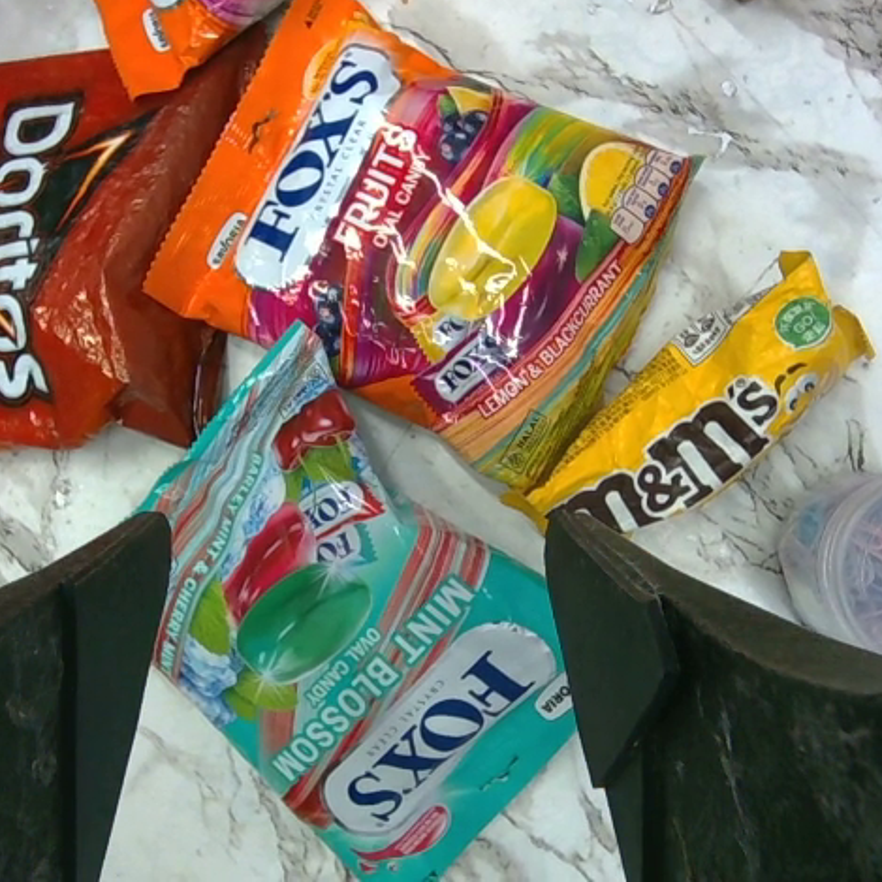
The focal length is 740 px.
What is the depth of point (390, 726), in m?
0.241
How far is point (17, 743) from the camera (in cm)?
8.6
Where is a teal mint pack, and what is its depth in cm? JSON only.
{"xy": [369, 651], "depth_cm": 23.6}
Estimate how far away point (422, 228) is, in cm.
25.0
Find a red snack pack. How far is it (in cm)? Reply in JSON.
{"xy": [0, 326], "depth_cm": 27.5}
